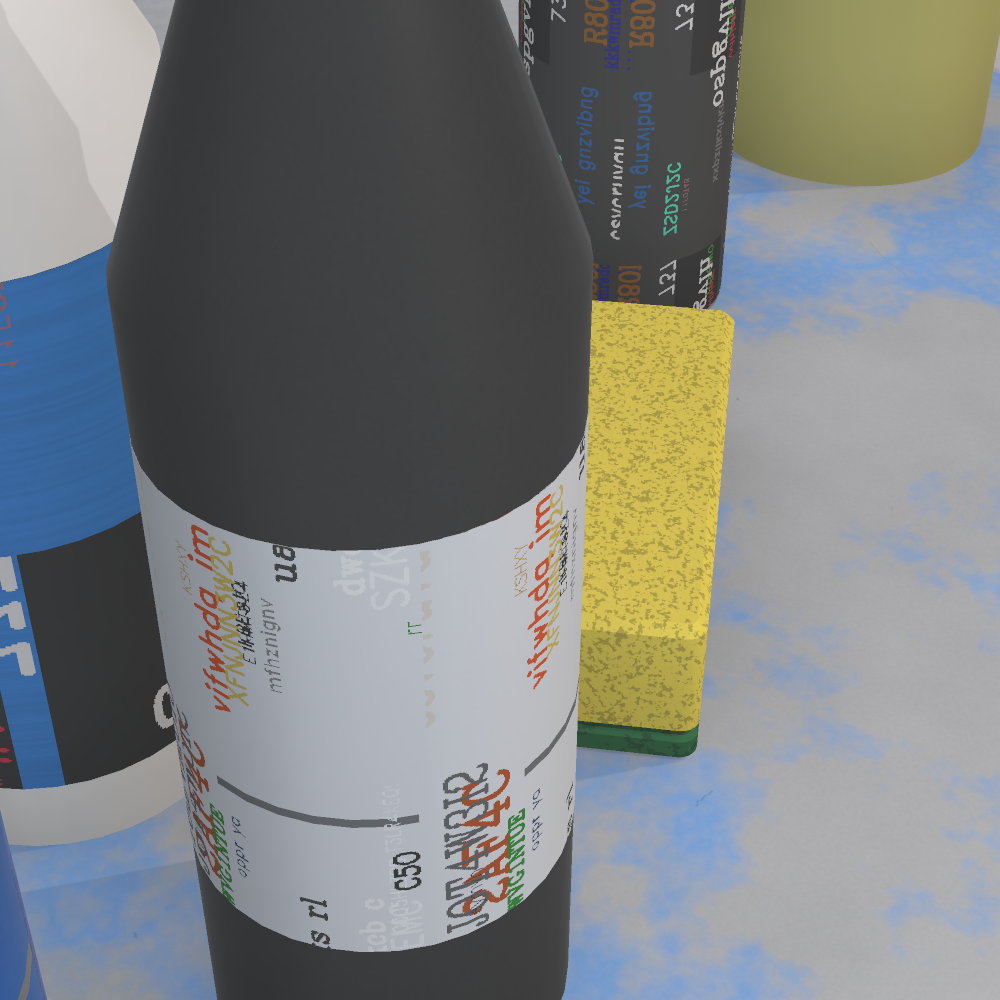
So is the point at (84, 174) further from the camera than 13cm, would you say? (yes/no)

yes

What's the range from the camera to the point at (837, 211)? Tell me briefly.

About 51.4cm from the camera.

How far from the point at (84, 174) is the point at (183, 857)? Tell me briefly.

roughly 13.0cm

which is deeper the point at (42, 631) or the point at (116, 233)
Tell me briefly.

The point at (42, 631) is deeper.

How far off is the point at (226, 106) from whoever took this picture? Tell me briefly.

Approximately 19.6cm.

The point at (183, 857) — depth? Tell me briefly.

It's about 32.9cm away.

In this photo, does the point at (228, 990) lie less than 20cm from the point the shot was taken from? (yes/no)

no

